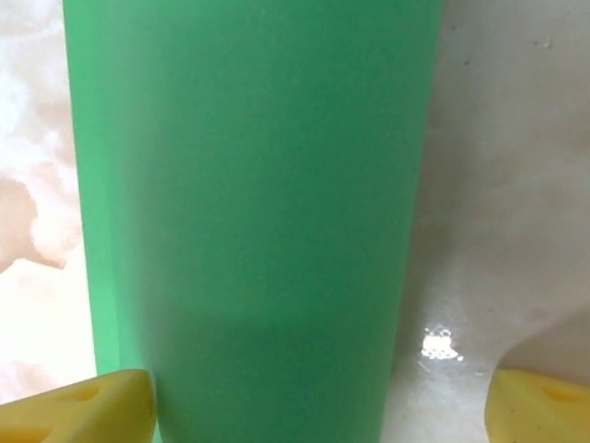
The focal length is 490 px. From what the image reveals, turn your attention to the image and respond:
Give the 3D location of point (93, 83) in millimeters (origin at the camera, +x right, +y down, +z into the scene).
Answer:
(-42, -29, 105)

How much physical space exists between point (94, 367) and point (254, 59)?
0.107 metres

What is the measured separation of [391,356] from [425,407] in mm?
13

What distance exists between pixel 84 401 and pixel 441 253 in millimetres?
64

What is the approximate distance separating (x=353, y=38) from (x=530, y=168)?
0.036m

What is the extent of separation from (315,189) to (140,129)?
2.9cm

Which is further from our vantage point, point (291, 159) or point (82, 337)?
point (82, 337)

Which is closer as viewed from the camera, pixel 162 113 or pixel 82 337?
pixel 162 113

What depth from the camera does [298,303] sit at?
3.01 inches

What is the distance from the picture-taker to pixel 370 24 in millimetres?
64

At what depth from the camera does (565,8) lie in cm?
6.8

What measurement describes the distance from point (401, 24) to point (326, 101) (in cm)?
1.5

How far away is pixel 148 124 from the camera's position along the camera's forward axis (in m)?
0.075

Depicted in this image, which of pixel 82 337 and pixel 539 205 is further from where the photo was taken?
pixel 82 337

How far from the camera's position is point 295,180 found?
70mm

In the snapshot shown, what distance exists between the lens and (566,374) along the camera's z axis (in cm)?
8.4

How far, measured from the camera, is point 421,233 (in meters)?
0.087

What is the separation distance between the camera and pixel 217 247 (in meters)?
0.075

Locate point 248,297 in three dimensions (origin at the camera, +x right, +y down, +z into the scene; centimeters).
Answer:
(-0.7, 1.2, 7.6)

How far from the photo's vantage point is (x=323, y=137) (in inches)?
2.67

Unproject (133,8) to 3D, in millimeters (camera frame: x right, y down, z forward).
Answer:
(-23, -30, 70)
